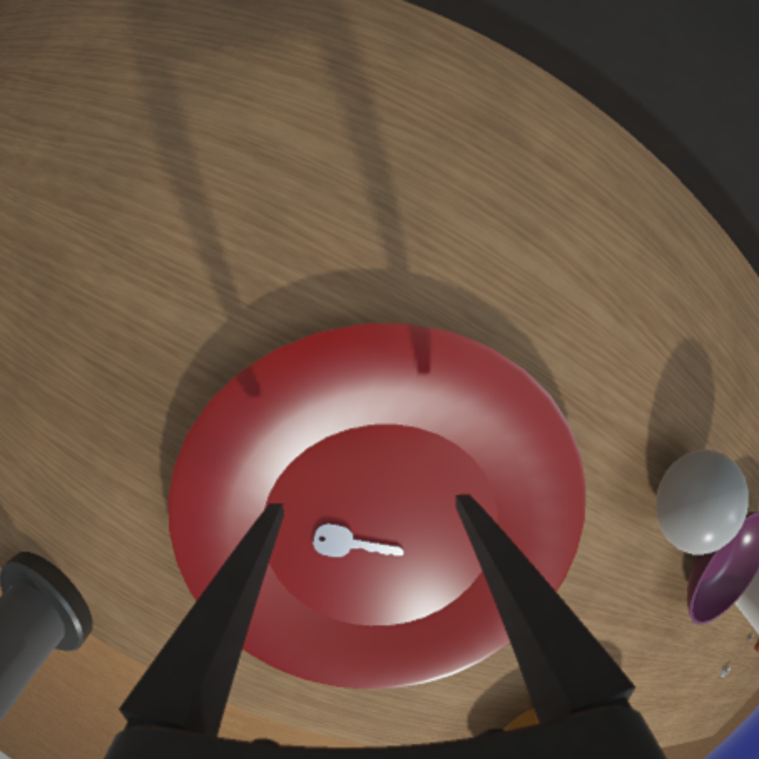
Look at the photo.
Lining up with the cup at pixel [754, 594] — what's the left/right and up/down move for the gripper? Right 37.5 cm, down 14.9 cm
In order to align with the ball at pixel [701, 502], should the arm translate left or right? Right
I'm trying to aim at the key at pixel [345, 540] — tell me the sideways and up/down shift. Left 1.2 cm, down 4.4 cm
State the up/down offset of the ball at pixel [701, 502] from the gripper's pointing line in the end effector's frame. Down 1.5 cm
